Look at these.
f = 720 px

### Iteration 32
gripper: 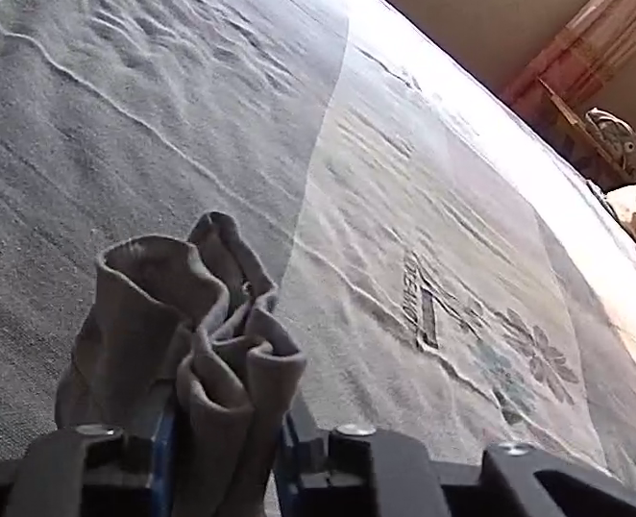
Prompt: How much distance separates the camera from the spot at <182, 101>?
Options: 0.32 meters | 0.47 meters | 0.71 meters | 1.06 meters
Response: 0.47 meters

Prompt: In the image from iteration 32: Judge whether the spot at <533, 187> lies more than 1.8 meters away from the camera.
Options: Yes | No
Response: No


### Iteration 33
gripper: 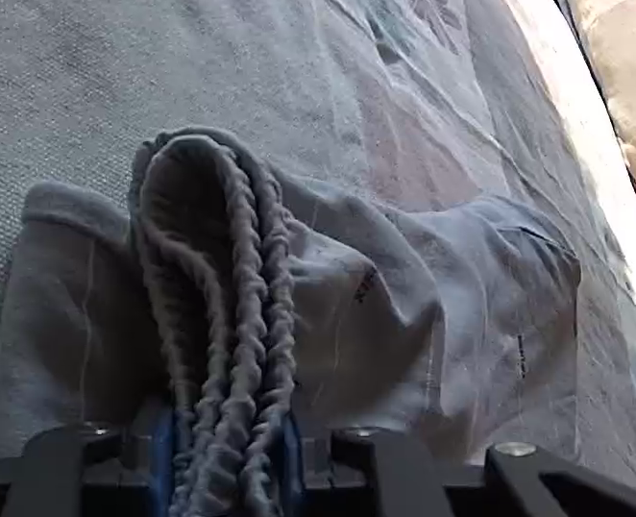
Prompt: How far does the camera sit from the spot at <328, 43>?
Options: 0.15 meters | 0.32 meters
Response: 0.32 meters

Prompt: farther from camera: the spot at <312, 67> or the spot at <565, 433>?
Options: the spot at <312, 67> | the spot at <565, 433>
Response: the spot at <565, 433>

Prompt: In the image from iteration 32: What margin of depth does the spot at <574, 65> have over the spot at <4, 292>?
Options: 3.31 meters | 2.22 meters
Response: 2.22 meters

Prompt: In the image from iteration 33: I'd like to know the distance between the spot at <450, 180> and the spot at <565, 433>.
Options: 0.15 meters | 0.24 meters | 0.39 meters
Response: 0.15 meters

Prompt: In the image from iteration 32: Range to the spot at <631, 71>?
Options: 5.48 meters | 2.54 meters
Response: 2.54 meters

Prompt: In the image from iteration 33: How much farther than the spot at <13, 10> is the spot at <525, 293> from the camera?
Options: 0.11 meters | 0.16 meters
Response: 0.16 meters

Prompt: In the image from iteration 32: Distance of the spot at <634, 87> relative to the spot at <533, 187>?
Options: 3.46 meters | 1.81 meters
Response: 1.81 meters

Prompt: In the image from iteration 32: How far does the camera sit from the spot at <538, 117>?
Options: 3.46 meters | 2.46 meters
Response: 2.46 meters

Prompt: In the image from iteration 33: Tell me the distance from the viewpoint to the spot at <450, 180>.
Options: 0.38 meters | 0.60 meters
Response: 0.38 meters

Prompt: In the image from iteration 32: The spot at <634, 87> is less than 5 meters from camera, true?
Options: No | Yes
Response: Yes

